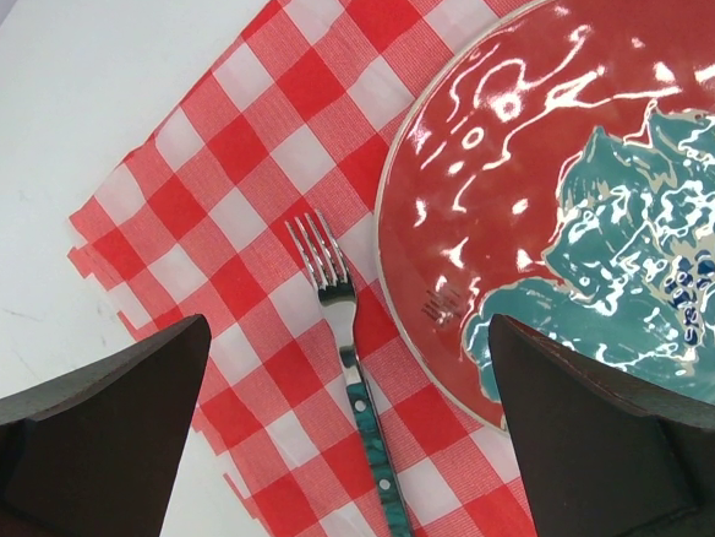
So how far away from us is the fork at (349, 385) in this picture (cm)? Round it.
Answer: 27
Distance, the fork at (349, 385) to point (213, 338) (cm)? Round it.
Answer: 10
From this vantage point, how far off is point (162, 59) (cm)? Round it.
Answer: 31
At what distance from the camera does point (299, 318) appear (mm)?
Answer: 287
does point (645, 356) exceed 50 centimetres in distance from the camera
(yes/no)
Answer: no
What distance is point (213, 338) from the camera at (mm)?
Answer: 307
